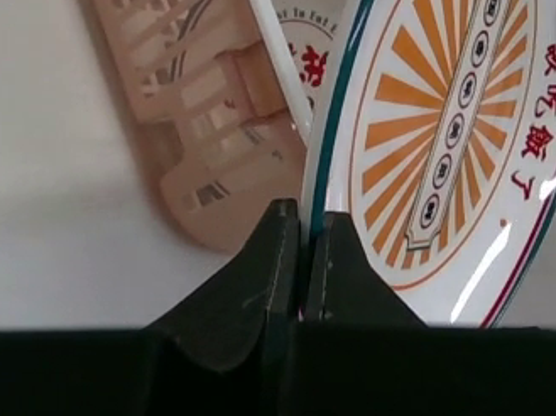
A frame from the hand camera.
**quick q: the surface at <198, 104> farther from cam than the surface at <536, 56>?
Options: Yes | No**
Yes

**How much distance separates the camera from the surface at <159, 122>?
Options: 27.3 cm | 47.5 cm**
47.5 cm

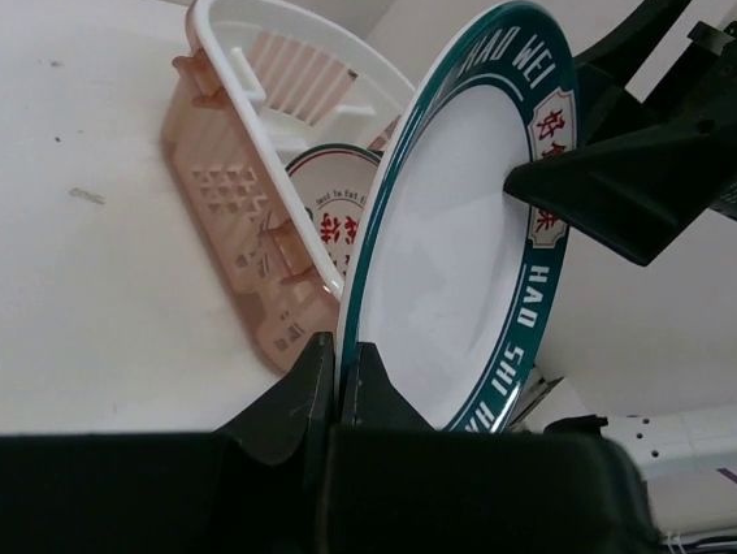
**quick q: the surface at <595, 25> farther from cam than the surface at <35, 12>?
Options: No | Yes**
Yes

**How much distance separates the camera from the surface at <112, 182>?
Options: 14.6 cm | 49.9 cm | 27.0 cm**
49.9 cm

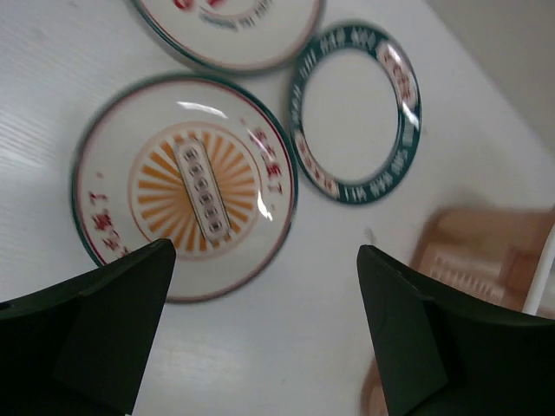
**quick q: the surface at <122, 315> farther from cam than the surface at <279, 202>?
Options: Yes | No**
No

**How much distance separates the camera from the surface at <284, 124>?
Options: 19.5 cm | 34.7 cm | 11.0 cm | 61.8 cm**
34.7 cm

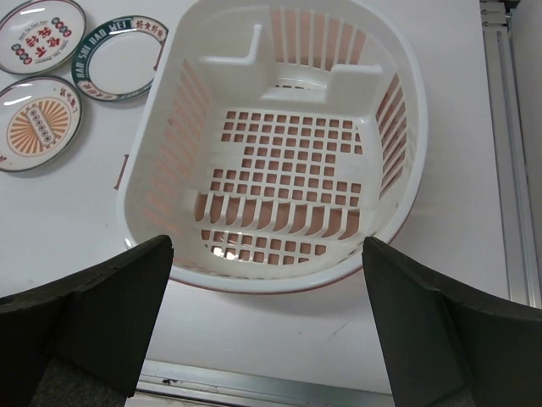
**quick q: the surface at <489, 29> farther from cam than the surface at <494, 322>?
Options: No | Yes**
Yes

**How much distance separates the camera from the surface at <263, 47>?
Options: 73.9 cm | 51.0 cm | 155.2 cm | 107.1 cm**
51.0 cm

